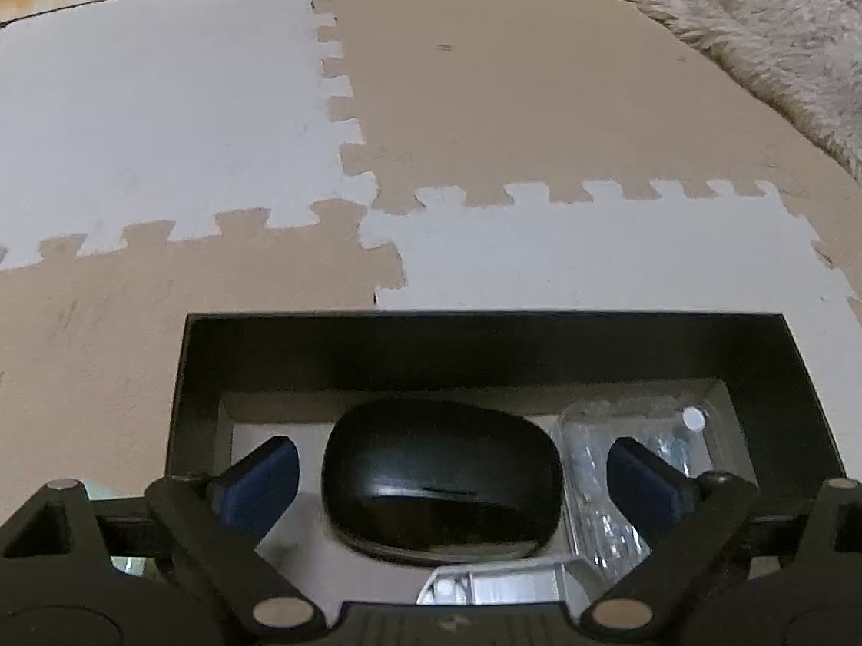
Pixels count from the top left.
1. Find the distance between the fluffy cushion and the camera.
Depth: 32.4 centimetres.
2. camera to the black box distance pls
Roughly 17.6 centimetres from the viewpoint.
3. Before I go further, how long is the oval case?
Probably 7.7 centimetres.
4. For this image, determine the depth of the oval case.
Close to 16.8 centimetres.
